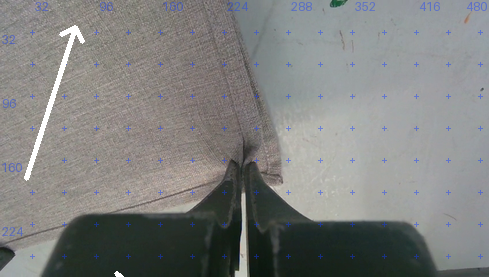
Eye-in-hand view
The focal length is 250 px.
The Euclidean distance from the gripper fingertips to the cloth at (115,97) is 3 inches.
